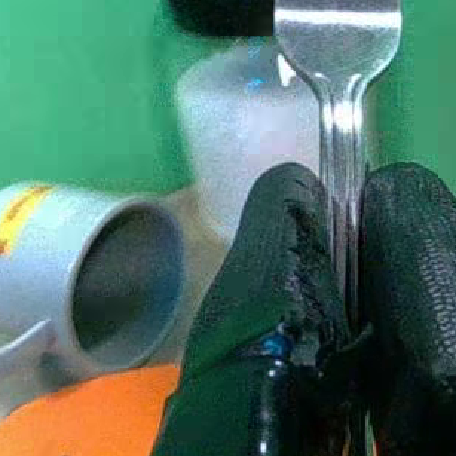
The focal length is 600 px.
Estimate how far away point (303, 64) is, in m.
0.106
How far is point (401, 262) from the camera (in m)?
0.069
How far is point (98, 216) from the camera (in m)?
0.273
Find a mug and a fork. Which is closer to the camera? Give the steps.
Mug: pixel (73, 269), depth ≈ 26.0 cm
Fork: pixel (336, 20), depth ≈ 10.9 cm
Depths: 10.9 < 26.0
Answer: fork
